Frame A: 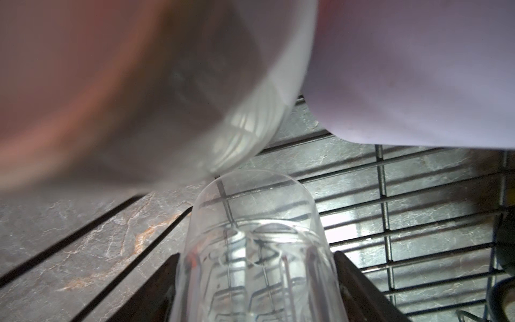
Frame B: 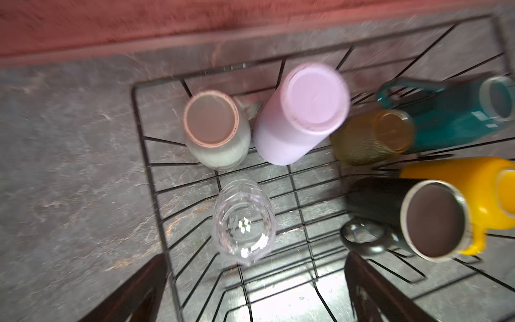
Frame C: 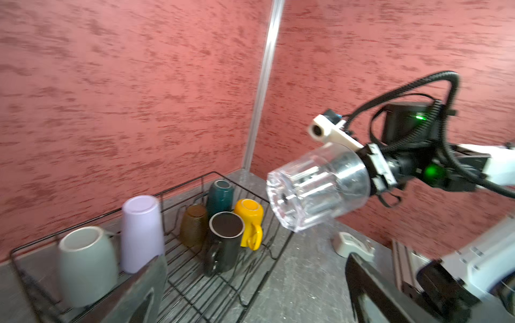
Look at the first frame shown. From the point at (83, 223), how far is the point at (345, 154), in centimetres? Approx. 23.1 cm
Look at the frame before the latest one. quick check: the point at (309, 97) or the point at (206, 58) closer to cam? The point at (309, 97)
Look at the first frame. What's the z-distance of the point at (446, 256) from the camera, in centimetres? Approx. 16.1 cm
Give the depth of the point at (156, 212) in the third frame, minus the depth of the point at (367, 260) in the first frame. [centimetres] 20.7 cm
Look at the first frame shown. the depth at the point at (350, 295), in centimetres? Approx. 7.7 cm
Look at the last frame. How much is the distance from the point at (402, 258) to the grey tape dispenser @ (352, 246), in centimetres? Approx. 22.9 cm
